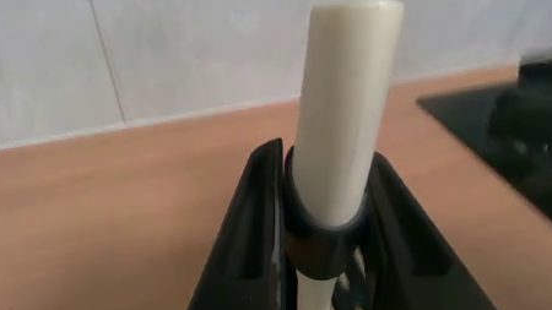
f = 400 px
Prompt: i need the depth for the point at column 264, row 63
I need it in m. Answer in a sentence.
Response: The camera sees the point at column 264, row 63 at a depth of 0.675 m.

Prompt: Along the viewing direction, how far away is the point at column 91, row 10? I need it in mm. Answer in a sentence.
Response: The camera sees the point at column 91, row 10 at a depth of 539 mm.

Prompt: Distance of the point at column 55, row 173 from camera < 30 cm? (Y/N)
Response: N

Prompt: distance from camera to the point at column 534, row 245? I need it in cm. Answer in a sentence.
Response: The depth of the point at column 534, row 245 is 41.4 cm.

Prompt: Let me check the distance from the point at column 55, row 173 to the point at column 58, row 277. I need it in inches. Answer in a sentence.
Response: The point at column 55, row 173 and the point at column 58, row 277 sit about 6.8 in from each other.

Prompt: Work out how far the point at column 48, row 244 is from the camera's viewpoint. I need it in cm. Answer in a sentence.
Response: The camera sees the point at column 48, row 244 at a depth of 44.7 cm.

